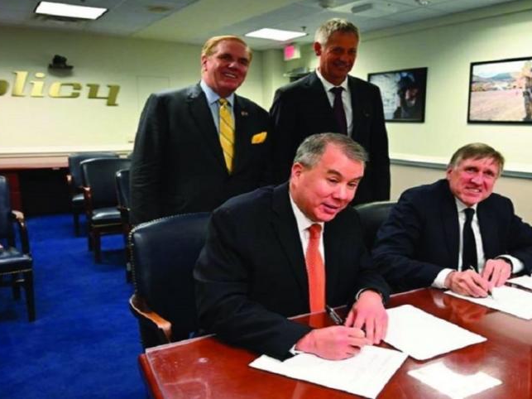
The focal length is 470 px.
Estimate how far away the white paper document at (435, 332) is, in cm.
127.0
